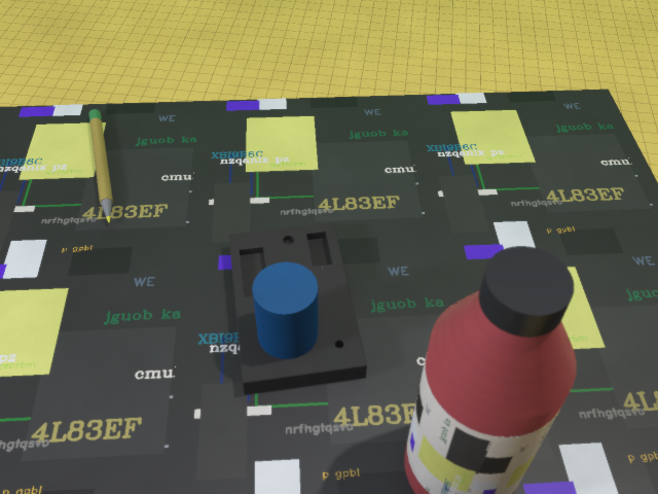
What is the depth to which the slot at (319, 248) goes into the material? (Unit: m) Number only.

0.006

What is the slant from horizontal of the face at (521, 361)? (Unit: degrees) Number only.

63

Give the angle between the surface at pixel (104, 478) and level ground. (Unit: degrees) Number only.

0

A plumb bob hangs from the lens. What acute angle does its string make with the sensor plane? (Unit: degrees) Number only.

49

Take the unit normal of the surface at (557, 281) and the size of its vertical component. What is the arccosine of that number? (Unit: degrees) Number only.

0

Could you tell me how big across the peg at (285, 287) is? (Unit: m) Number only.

0.033

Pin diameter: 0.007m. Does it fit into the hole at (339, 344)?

No.

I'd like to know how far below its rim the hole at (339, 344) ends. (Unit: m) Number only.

0.007

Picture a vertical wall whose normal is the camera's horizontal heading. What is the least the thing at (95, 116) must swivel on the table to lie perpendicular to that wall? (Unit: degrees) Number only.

18

